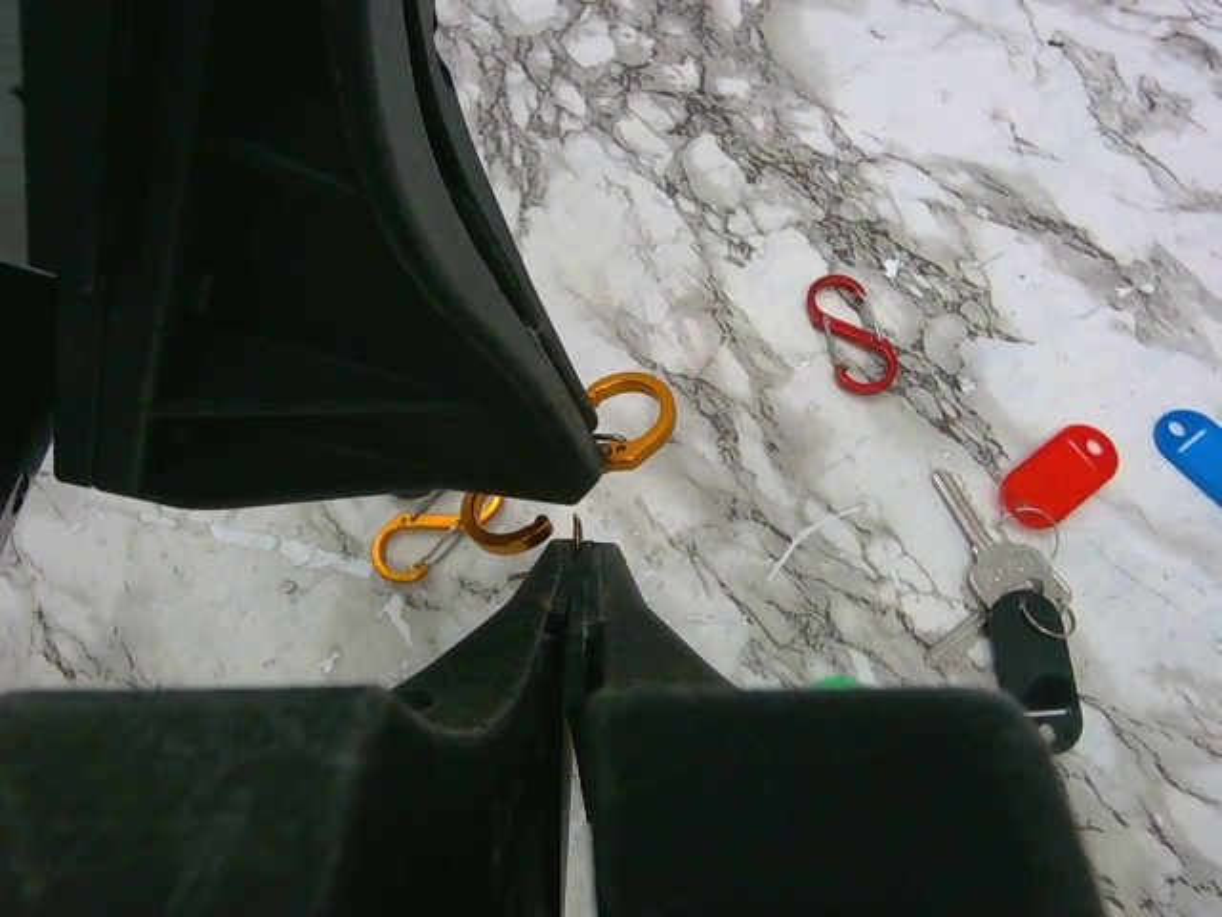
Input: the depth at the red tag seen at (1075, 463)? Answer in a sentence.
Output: From where the picture was taken, the red tag seen at (1075, 463) is about 0.253 m away.
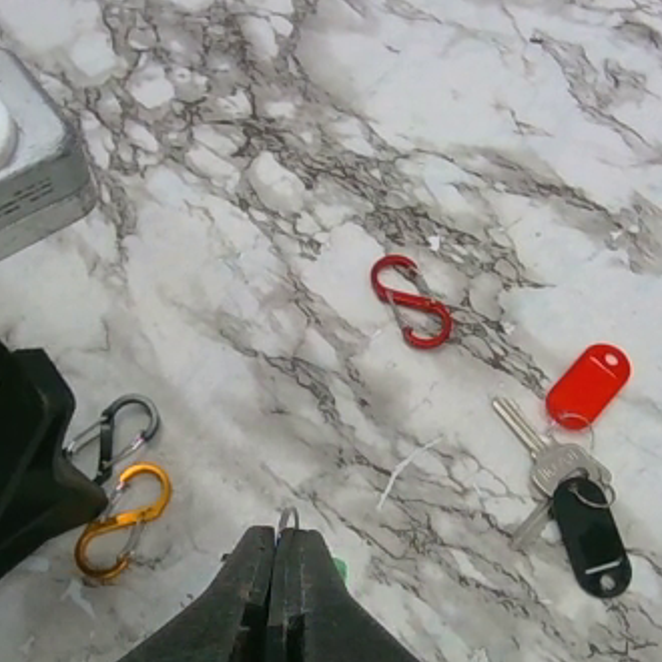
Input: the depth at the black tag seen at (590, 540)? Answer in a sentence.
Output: From where the picture was taken, the black tag seen at (590, 540) is about 0.309 m away.
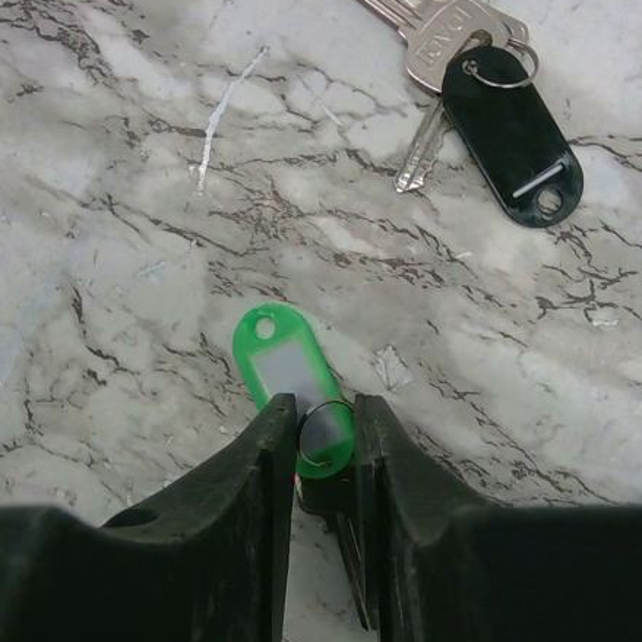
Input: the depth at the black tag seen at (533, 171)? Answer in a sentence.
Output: From where the picture was taken, the black tag seen at (533, 171) is about 0.146 m away.
